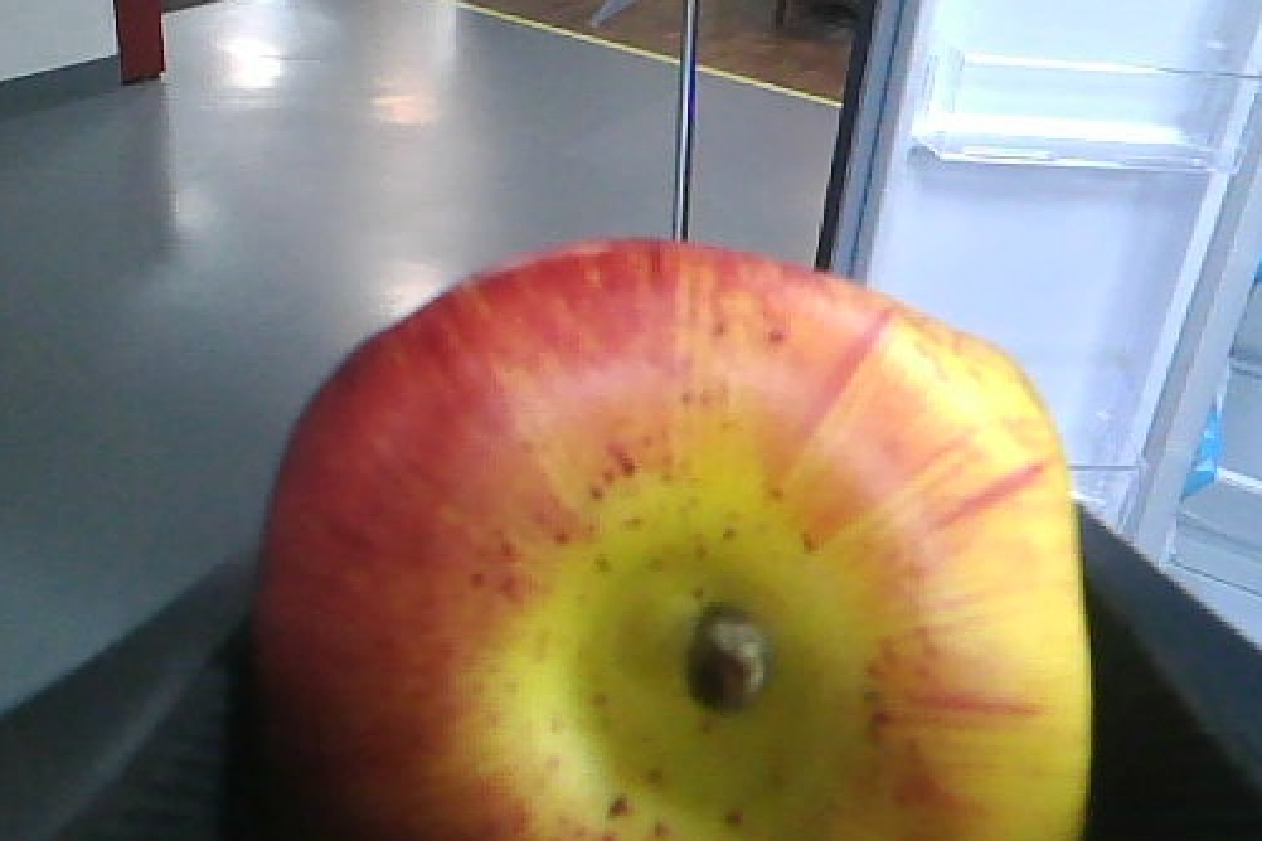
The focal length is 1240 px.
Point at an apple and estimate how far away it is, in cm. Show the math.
Pixel: (671, 600)
Opposite edges: (263, 579), (1079, 579)
Size in the image = 1079 - 263 = 816 px
True size ≈ 6.1 cm
Depth = focal length * true size / size in the image = 1240 * 6.1 / 816 = 9.3 cm
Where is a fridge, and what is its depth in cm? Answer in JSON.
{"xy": [1175, 134], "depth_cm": 108.3}
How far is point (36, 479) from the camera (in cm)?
221.5
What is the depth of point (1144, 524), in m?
1.290
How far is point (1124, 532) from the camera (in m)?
1.259
